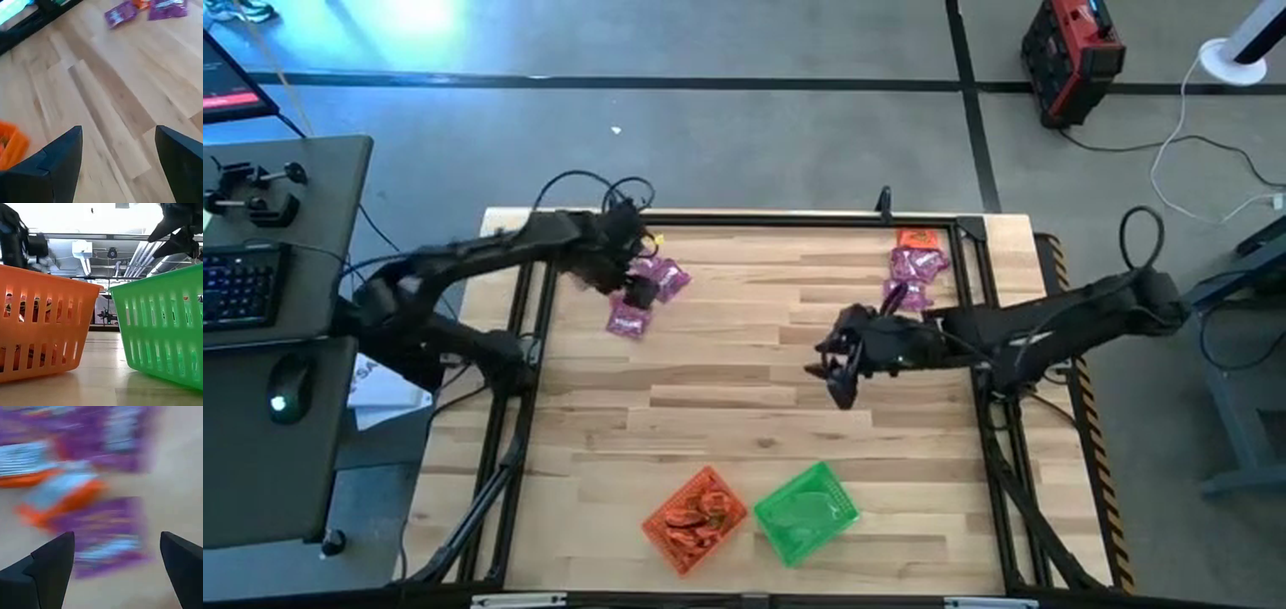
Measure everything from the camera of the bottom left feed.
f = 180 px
[INFO] the purple packet at (105, 535) distance (gripper tips) (cm): 8
